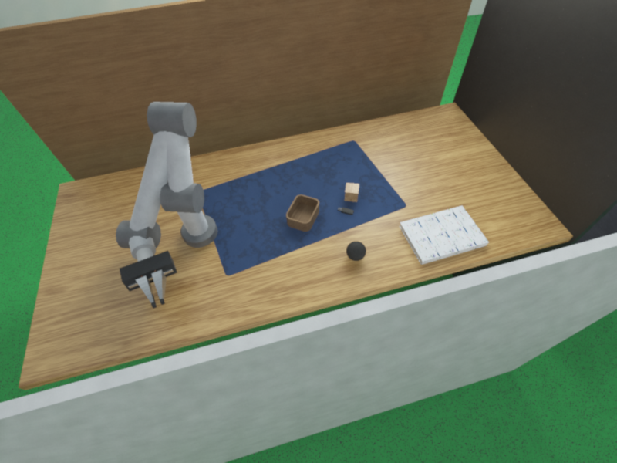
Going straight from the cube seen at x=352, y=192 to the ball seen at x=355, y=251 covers 23.0 cm.
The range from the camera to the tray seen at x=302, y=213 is 113.5 cm.
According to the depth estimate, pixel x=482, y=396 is 148.1 cm from the camera.
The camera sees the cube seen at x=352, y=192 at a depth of 112.8 cm.
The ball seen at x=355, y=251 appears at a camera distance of 98.6 cm.
